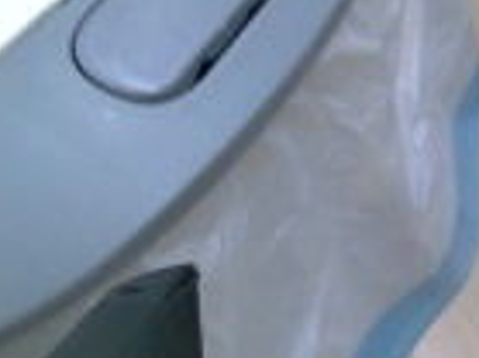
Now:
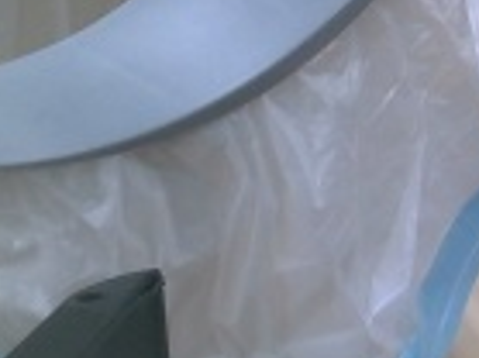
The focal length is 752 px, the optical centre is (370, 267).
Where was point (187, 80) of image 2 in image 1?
out of view
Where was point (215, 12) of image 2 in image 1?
[29, 172]
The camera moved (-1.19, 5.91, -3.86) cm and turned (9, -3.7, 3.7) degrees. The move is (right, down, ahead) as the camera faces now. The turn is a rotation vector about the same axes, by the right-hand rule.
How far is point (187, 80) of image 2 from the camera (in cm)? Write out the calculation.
Match in image 1: out of view, so can't triangulate
Depth ≈ 14.6 cm
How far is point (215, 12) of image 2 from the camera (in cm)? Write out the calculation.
Match in image 1: (29, 172)
Lens distortion: small
With the camera's turn undone = (29, 172) rotated by (-9, 3.7, -3.7) degrees = (86, 311)
Shift in y = 311 − 12 = 299 px
Pixels from centre = 311 − 267 = 44 px
Depth = (focal length × move down − pixels from centre × move ahead) ÷ shift = (752 × 5.91 − 44 × (-3.86)) ÷ 299 = (4444.32 − (-169.84)) ÷ 299 = 4614.16 ÷ 299 = 15.4 cm
